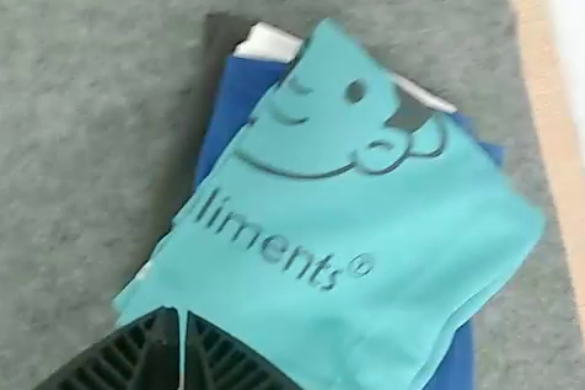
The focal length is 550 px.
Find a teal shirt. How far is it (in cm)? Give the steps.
Position in the image: (352, 228)
Opposite edges: (218, 164), (447, 344)
Apparent span = sqrt((447 - 218)^2 + (344 - 164)^2) = 291 px
Real span: about 13.3 cm
Depth = focal length * real span / apparent span = 550 * 13.3 / 291 = 25.1 cm
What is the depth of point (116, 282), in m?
0.294
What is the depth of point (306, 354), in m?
0.250
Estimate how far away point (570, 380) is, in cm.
37.2
